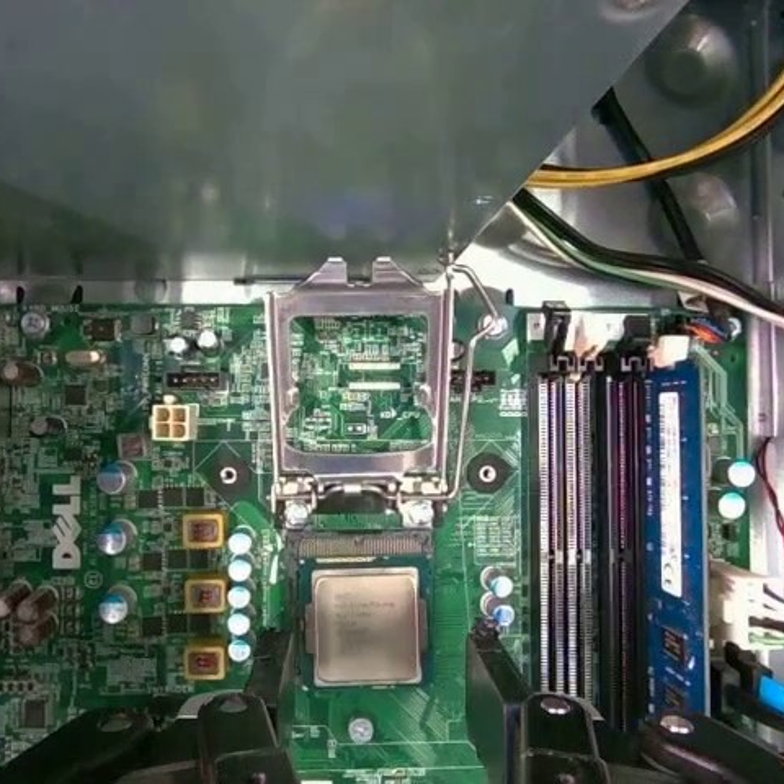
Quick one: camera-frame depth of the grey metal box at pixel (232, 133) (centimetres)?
The depth is 9.5 centimetres.

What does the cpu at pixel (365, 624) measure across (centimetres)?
Somewhere near 3.2 centimetres.

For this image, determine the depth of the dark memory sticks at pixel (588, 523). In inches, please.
7.4 inches from the camera.

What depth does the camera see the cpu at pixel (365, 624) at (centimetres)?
Looks like 18.2 centimetres.

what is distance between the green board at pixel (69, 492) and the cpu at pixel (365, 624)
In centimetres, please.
9.3 centimetres or so.

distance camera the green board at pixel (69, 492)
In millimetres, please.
187 millimetres or so.

